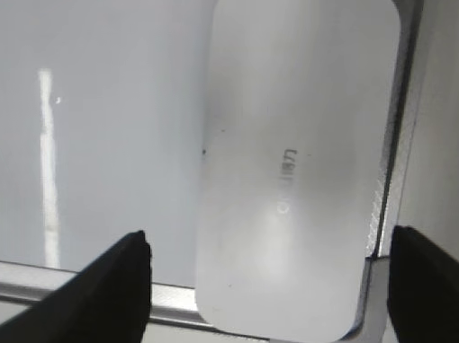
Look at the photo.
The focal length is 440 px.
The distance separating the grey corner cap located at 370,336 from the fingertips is ninety-three millimetres.
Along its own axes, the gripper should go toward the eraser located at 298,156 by twelve millimetres right and nine millimetres up.
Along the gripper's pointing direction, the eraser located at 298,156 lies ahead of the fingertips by fifty-one millimetres.
